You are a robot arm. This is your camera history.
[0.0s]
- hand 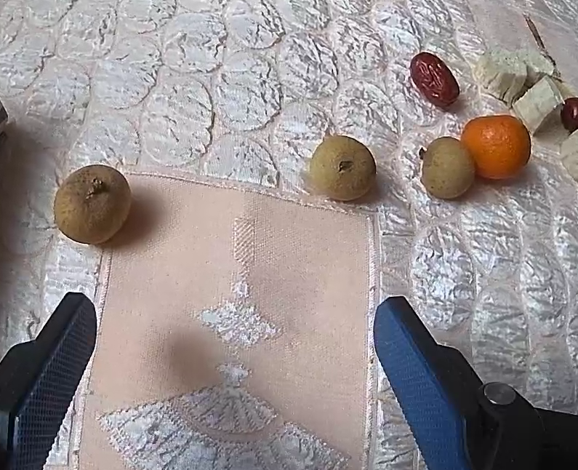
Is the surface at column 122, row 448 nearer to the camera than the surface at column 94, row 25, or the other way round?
surface at column 122, row 448
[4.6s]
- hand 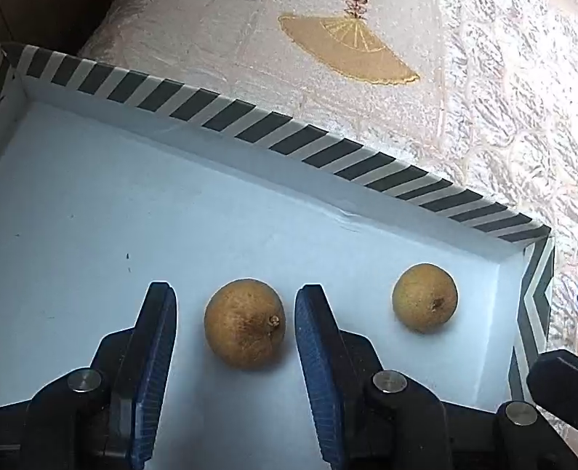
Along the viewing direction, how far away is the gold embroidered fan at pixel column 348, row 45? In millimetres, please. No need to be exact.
212
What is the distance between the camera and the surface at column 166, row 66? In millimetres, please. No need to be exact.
190
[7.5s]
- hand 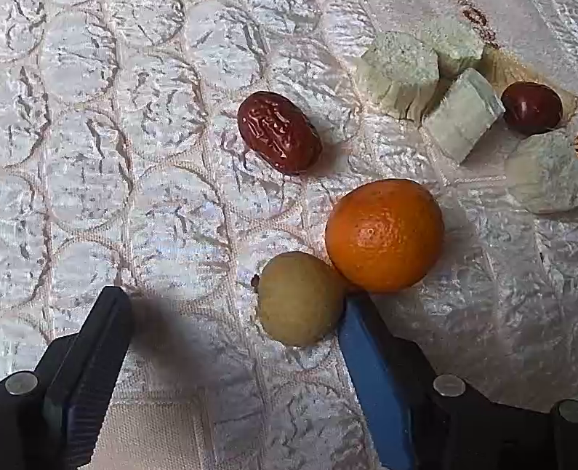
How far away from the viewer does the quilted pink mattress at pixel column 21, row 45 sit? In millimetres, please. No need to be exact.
138
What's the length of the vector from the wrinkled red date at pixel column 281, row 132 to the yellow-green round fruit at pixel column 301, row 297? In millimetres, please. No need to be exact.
48
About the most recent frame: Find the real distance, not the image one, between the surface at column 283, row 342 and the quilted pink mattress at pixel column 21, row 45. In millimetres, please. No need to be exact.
143
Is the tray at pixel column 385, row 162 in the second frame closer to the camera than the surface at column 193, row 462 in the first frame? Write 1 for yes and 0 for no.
0
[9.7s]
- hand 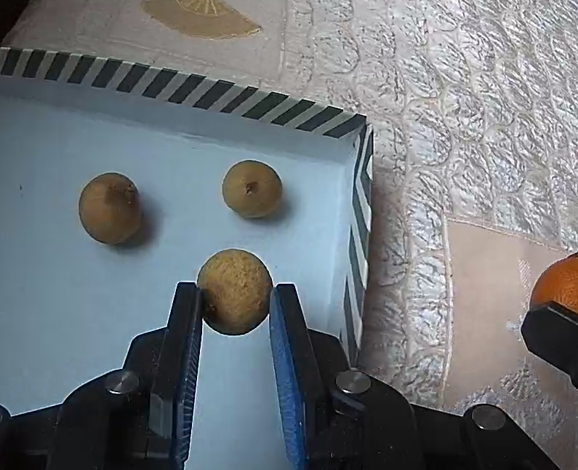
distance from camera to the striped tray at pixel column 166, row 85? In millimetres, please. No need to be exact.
179
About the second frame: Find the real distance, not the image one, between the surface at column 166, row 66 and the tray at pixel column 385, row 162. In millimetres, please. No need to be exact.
110
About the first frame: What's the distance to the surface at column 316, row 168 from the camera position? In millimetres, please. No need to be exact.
163
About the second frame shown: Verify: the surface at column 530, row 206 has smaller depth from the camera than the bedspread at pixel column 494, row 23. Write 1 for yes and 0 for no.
1
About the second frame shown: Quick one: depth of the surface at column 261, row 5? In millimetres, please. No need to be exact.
210
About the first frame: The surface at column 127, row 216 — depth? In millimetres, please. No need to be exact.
156
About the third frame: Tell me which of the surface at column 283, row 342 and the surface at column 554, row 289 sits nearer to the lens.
surface at column 283, row 342
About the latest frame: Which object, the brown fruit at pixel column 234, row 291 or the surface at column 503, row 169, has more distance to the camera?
surface at column 503, row 169
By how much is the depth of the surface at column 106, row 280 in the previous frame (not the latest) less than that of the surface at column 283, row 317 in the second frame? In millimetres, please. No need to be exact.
26
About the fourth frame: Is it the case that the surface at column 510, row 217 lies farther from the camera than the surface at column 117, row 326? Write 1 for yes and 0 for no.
1
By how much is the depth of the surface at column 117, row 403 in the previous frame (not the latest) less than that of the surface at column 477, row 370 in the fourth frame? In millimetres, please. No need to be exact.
81
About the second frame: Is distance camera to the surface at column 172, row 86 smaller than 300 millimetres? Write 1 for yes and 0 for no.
1
